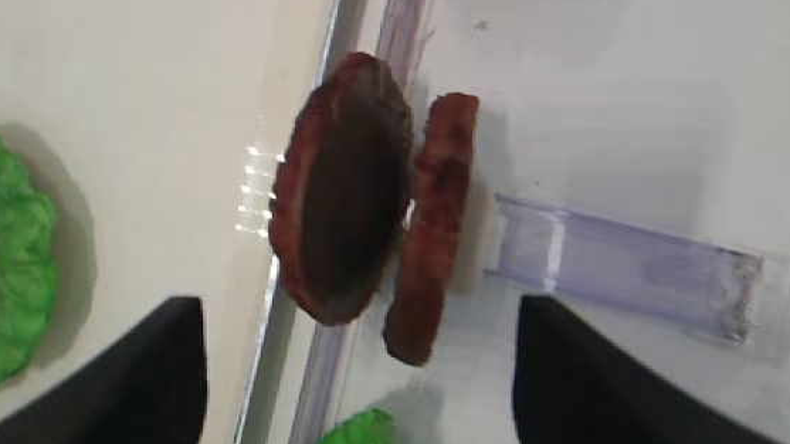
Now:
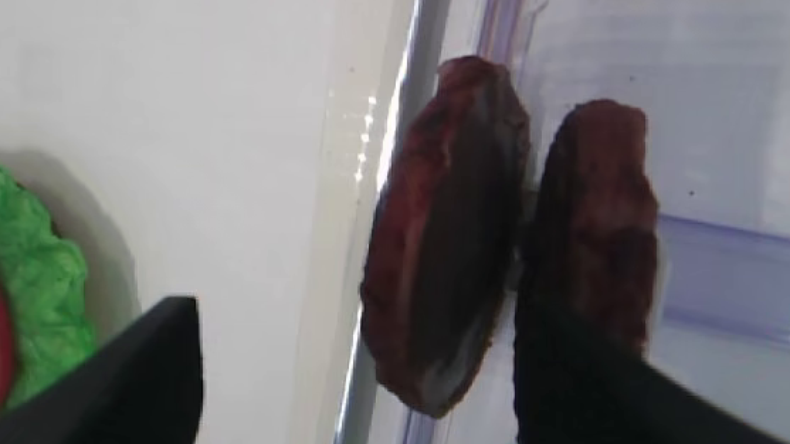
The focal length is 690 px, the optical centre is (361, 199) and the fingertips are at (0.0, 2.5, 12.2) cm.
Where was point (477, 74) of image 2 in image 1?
[361, 61]
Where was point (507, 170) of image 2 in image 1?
[392, 148]
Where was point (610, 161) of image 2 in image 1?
[446, 122]
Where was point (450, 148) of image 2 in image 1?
[337, 105]
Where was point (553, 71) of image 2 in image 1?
[436, 84]
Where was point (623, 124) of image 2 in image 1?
[460, 103]
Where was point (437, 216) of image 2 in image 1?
[327, 151]
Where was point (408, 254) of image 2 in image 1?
[302, 172]
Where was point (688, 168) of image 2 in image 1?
[536, 165]
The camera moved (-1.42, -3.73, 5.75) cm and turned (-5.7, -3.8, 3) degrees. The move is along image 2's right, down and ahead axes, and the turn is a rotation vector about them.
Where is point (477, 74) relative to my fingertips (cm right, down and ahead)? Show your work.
In image 1: (361, 61)
Lens distortion: small
With the camera's turn undone = (361, 61) rotated by (5.7, 3.8, -3) degrees = (398, -13)
Shift in y = -13 - 74 = -87 px
Pixels from centre = -13 - 199 = -212 px
Depth = (focal length × move down - pixels from centre × move ahead) / shift = (690 × (-3.73) - (-212) × 5.75) / (-87) = (-2573.7 - (-1219)) / (-87) = -1354.7 / (-87) = 15.6 cm
Right of the camera = (x - centre x) × depth / focal length = (477 - 361) × 15.6 / 690 = 2.6 cm
Down from the camera = (y - centre y) × depth / focal length = (74 - 199) × 15.6 / 690 = -2.8 cm
Offset = (right, down, depth) - fingertips = (2.6, -2.8, 15.6) - (0.0, 2.5, 12.2) = (2.6, -5.3, 3.4) cm
Between the fingers? no
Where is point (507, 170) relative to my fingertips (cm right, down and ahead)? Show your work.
In image 1: (392, 148)
Lens distortion: small
With the camera's turn undone = (392, 148) rotated by (5.7, 3.8, -3) degrees = (434, 75)
Shift in y = 75 - 170 = -95 px
Pixels from centre = 75 - 199 = -124 px
Depth = (focal length × move down - pixels from centre × move ahead) / shift = (690 × (-3.73) - (-124) × 5.75) / (-95) = (-2573.7 - (-713)) / (-95) = -1860.7 / (-95) = 19.6 cm
Right of the camera = (x - centre x) × depth / focal length = (507 - 361) × 19.6 / 690 = 4.1 cm
Down from the camera = (y - centre y) × depth / focal length = (170 - 199) × 19.6 / 690 = -0.8 cm
Offset = (right, down, depth) - fingertips = (4.1, -0.8, 19.6) - (0.0, 2.5, 12.2) = (4.1, -3.3, 7.4) cm
Between the fingers? no
